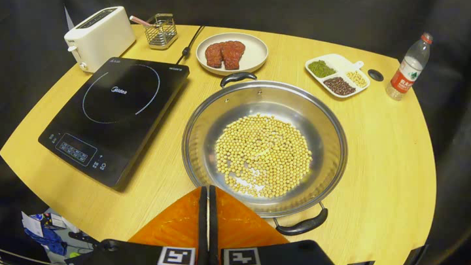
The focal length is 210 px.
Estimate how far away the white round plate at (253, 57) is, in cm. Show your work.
Real span ≈ 21.4 cm
Edge pixels: (197, 58), (267, 48)
Apparent span = √((267 - 197)² + (58 - 48)²) = 71 px
Depth = focal length · real span / apparent span = 210 · 21.4 / 71 = 63.3 cm
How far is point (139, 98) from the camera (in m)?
0.44
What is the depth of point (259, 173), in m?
0.34
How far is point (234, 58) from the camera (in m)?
0.57
